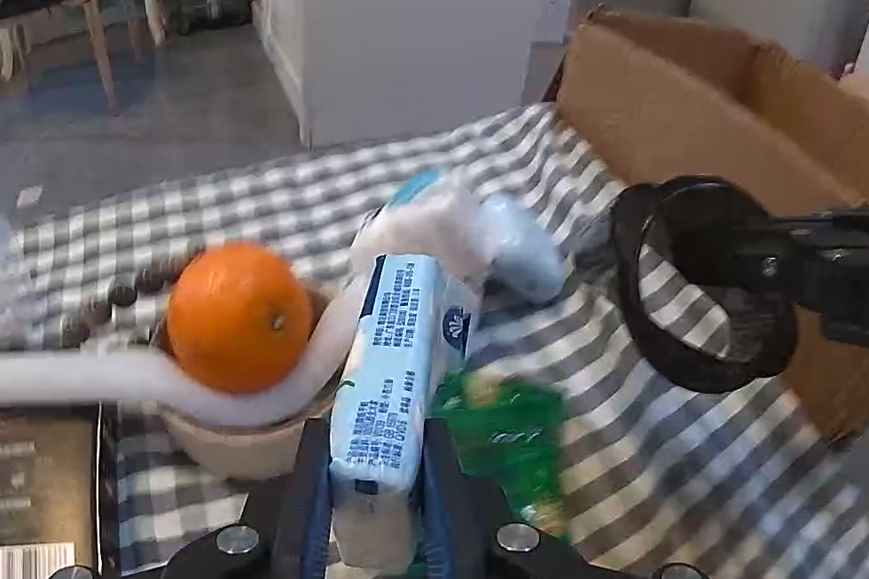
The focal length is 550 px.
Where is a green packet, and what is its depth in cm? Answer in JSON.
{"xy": [509, 445], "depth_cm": 17.7}
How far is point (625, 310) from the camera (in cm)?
13.6
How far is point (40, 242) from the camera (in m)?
0.27
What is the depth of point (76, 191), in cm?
118.9
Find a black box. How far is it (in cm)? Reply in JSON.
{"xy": [12, 516], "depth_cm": 14.3}
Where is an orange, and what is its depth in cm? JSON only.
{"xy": [240, 316], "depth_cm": 18.1}
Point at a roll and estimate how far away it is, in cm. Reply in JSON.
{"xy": [704, 285], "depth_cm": 14.0}
